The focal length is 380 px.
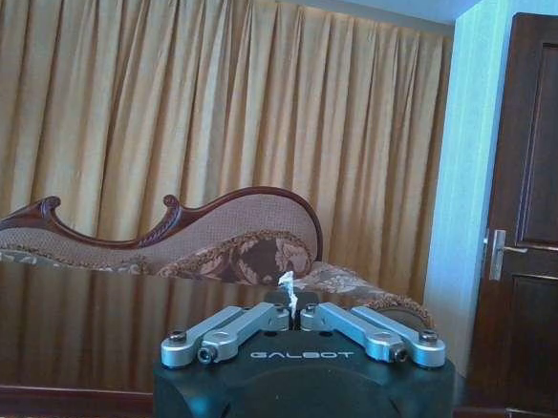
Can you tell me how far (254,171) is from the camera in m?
2.468

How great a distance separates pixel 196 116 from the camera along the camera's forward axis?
2364mm

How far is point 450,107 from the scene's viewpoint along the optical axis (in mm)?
2213

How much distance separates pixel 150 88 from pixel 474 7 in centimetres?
195.3

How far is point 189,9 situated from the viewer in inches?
93.07

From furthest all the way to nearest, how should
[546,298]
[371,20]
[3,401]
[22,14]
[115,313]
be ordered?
[371,20], [22,14], [546,298], [115,313], [3,401]

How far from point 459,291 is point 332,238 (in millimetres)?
879

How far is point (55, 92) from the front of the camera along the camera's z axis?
222.7 centimetres

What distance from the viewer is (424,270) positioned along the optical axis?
105.92 inches

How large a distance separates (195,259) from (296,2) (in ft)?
6.145

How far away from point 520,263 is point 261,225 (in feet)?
3.969

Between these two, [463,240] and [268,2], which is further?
[268,2]

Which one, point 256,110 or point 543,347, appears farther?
point 256,110

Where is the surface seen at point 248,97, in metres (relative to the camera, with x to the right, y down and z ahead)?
(-0.198, -0.729, 2.447)

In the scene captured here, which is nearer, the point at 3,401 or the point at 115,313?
the point at 3,401

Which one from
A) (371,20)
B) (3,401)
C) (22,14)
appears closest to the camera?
(3,401)

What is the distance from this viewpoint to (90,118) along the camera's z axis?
226.0cm

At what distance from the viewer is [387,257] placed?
262.0cm

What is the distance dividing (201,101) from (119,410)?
2267 millimetres

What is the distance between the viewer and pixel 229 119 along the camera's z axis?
2.434m

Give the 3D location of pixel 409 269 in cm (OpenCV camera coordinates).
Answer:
(92.6, 43.2, 267.3)

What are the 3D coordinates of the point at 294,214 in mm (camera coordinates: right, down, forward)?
(79, 27, 1922)

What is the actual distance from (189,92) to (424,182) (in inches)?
67.89
